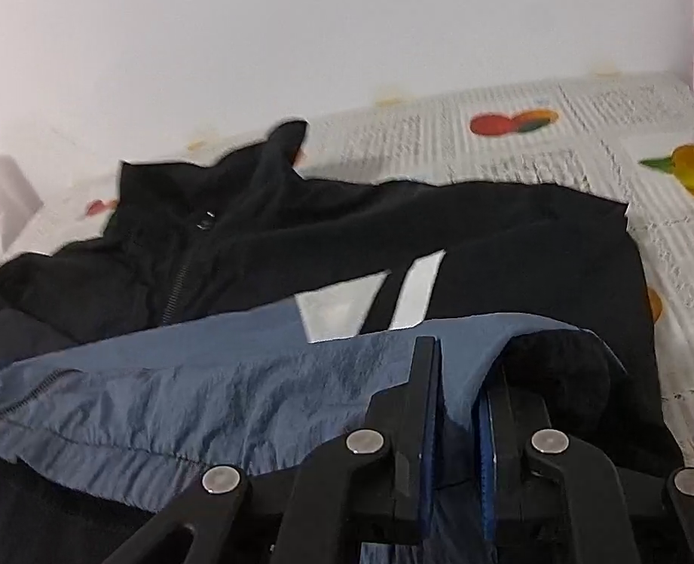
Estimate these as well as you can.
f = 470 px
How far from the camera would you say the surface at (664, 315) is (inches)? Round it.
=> 8 in
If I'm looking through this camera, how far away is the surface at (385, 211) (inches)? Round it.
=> 12 in
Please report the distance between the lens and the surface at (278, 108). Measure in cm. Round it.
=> 51 cm
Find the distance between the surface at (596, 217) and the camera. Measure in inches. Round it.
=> 9 in
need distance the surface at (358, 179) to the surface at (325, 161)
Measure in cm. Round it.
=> 6 cm
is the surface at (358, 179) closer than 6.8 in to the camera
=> no
